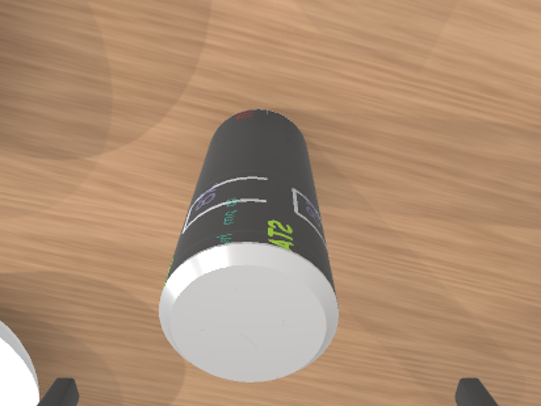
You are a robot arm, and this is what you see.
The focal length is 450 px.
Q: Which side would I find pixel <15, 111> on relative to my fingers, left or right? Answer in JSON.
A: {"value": "left"}
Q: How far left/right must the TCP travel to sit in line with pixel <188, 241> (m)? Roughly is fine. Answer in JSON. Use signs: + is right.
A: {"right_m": -0.02}
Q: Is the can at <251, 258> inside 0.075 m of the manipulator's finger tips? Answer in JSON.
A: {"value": true}
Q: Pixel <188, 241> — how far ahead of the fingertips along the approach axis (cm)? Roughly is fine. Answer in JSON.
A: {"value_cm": 4}
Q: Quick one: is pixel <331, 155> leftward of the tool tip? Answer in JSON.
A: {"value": false}
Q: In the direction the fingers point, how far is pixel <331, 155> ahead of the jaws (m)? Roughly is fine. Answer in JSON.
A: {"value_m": 0.16}
